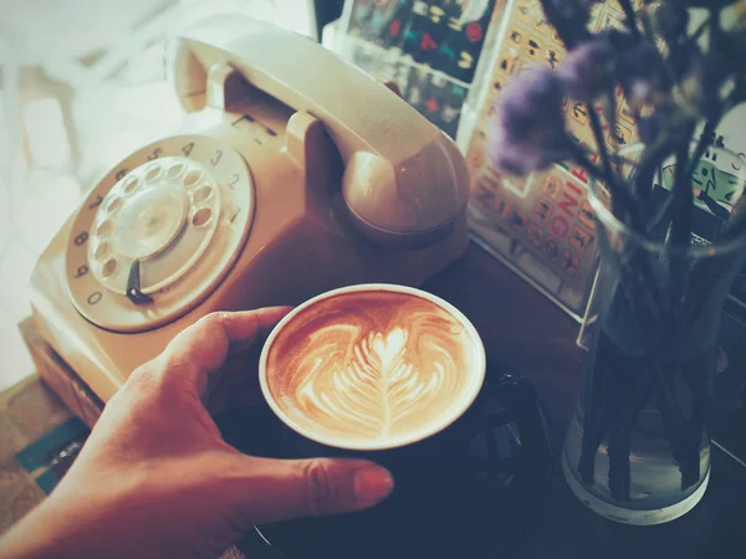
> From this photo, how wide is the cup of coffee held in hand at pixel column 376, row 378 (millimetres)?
89 mm
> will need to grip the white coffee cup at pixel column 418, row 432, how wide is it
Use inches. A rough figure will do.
3 in
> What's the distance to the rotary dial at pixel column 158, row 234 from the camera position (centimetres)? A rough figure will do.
50 cm
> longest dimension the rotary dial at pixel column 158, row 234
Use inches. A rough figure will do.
4 in
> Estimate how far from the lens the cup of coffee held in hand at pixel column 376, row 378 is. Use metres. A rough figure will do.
0.42 m
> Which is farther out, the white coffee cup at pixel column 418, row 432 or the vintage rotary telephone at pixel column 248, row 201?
the vintage rotary telephone
